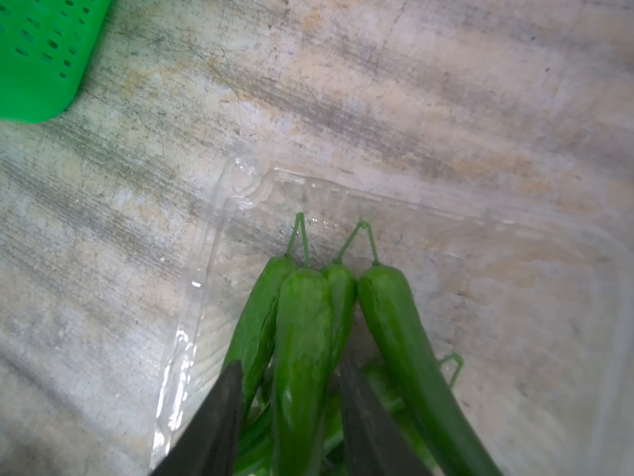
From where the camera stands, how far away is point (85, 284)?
15.3cm

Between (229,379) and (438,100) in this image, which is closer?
(229,379)

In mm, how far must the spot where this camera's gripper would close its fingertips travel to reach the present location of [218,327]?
71

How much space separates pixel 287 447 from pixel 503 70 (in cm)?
18.4

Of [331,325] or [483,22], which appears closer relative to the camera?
[331,325]

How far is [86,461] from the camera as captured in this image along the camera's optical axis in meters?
0.152

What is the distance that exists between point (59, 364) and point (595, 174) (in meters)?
0.312

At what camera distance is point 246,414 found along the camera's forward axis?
4.14 inches

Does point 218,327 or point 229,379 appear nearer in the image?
point 229,379

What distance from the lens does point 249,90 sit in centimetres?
14.9

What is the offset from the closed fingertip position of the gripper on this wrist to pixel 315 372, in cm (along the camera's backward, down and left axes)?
(0.5, -0.5, -0.9)

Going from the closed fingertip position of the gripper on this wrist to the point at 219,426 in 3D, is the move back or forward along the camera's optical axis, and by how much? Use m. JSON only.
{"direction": "back", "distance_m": 0.030}

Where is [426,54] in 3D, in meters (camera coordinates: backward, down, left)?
(-0.145, -0.091, -0.058)

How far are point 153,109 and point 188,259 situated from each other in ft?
0.291

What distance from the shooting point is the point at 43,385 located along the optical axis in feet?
0.505

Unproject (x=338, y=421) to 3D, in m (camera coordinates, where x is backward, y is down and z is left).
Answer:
(-0.105, 0.065, -0.007)

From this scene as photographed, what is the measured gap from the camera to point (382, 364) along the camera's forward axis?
0.114 metres

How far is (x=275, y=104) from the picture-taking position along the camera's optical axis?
148mm

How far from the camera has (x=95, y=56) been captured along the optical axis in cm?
15.4

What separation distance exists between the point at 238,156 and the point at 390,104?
3.46 inches

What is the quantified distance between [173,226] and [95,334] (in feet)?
0.263

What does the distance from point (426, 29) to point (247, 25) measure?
0.100 meters

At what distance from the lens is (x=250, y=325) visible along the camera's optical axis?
107 mm

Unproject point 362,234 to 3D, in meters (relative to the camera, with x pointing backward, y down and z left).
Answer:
(-0.146, -0.002, -0.023)

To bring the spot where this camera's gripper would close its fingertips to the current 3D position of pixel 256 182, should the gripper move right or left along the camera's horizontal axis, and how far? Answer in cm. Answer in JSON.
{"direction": "left", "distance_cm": 2.5}
